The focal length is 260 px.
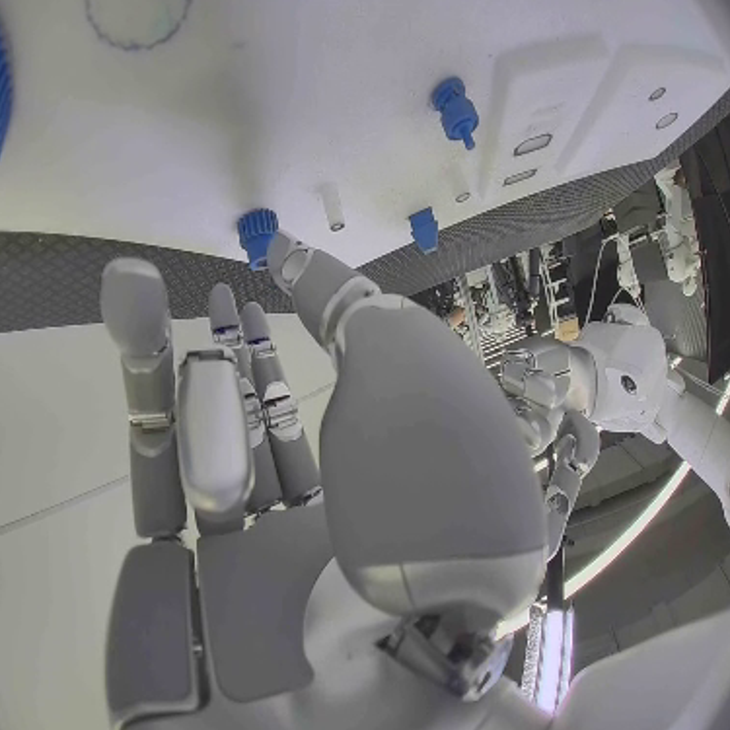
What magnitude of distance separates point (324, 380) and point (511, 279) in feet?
2.77

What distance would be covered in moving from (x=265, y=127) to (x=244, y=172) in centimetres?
2.2

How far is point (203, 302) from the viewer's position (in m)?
0.21

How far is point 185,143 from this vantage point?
60 mm

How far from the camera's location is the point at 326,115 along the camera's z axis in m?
0.08

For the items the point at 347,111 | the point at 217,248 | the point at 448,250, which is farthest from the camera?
the point at 448,250

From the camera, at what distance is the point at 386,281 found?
1.287ft

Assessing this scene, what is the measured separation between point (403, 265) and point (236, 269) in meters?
0.23

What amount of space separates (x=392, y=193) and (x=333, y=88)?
0.09m

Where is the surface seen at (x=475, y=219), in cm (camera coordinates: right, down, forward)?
(11.9, -12.0, 24.9)

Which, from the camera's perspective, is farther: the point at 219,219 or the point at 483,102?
the point at 219,219

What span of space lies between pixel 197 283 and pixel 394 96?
0.17 m

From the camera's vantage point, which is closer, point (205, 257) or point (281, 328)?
point (205, 257)

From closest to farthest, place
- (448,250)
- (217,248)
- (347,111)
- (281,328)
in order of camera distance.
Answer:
(347,111) → (217,248) → (448,250) → (281,328)

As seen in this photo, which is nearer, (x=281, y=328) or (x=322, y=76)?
(x=322, y=76)

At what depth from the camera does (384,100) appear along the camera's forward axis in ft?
0.25

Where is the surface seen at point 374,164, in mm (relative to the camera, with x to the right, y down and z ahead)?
(7, -78, 115)

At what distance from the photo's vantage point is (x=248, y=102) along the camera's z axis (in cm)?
5.8

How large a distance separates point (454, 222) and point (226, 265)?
20.2 centimetres

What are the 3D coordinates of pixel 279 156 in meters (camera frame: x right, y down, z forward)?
(-0.032, -0.066, 0.087)

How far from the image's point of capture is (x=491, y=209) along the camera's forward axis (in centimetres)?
23.5

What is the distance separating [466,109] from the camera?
0.257ft

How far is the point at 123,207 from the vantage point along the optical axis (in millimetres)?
68
